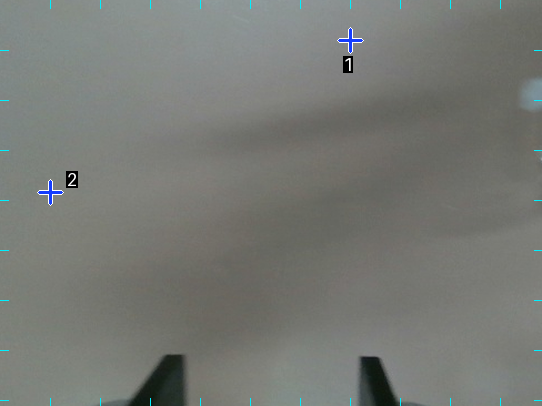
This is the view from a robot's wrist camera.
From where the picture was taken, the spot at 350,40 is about 16.8 in away.
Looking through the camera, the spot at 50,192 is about 19.4 in away.
